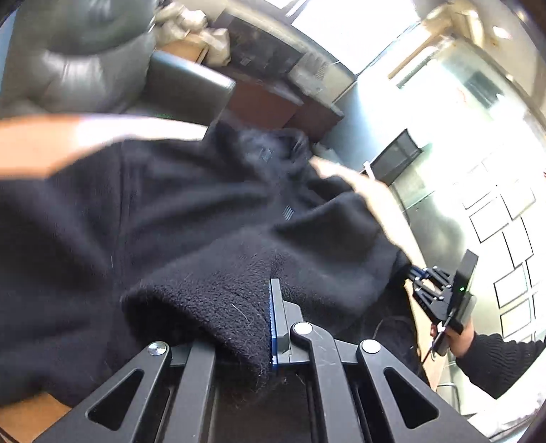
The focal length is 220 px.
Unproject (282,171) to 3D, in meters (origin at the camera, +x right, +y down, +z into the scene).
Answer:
(0.015, -0.077, 0.337)

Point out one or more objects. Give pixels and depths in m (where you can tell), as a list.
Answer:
- black fleece garment (166, 215): 0.187 m
- black sleeve (501, 361)

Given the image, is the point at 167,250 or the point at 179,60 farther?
the point at 179,60

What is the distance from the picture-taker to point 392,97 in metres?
1.594

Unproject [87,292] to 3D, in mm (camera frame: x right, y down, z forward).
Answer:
(-132, 49, 111)

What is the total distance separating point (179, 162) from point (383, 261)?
0.336 metres

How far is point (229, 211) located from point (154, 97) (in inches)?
32.19

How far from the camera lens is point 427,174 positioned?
1.544 metres

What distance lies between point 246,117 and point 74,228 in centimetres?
133.4

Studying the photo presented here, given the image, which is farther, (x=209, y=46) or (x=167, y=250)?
(x=209, y=46)

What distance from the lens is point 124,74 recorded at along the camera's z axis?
0.510 m

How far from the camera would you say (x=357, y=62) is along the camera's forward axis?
168.6 cm

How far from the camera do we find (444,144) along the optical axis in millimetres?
1409

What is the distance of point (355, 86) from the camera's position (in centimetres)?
184.1

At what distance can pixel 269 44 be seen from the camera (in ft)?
3.280

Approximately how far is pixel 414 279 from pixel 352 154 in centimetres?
178.6

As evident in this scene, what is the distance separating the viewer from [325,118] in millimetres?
1666

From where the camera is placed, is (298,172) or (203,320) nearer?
(203,320)
